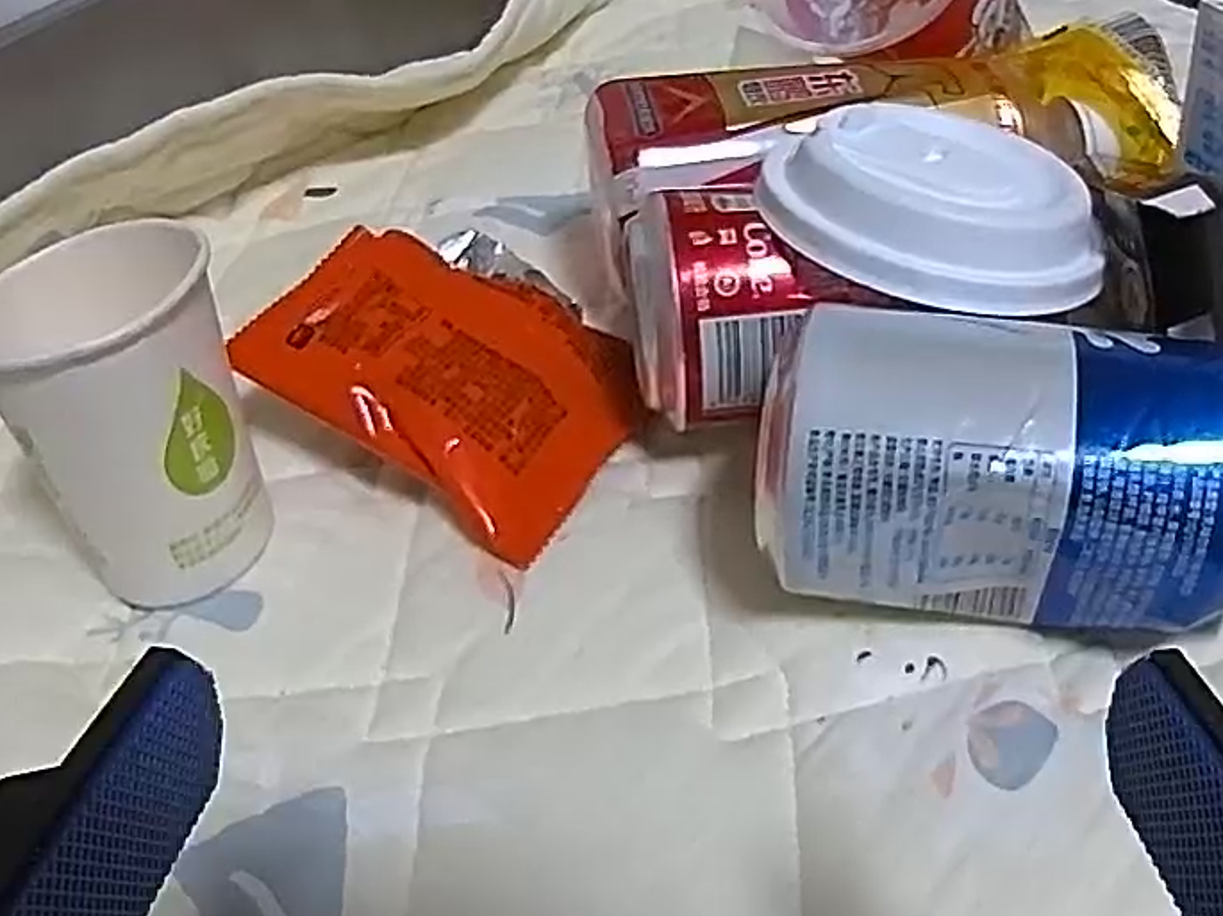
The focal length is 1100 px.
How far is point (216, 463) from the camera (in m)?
0.252
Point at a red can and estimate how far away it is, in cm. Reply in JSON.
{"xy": [707, 306], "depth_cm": 26.0}
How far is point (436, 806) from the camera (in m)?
0.212
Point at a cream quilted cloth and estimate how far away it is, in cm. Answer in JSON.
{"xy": [582, 804], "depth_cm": 21.1}
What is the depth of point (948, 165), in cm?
26.9
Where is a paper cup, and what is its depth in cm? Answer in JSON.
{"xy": [136, 411], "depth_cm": 22.7}
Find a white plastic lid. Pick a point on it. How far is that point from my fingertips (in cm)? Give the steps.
Where the fingertips would meet: at (662, 636), depth ≈ 13.1 cm
White plastic lid: at (923, 227), depth ≈ 24.4 cm
Ahead = object depth - fingertip depth = 24.4 - 13.1 = 11.3 cm
Right of the fingertips ≈ 5.9 cm
Down from the fingertips ≈ -6.2 cm
Total distance = sqrt(ahead^2 + right^2 + down^2) = sqrt(11.3^2 + 5.9^2 + (-6.2)^2) = 14.2 cm
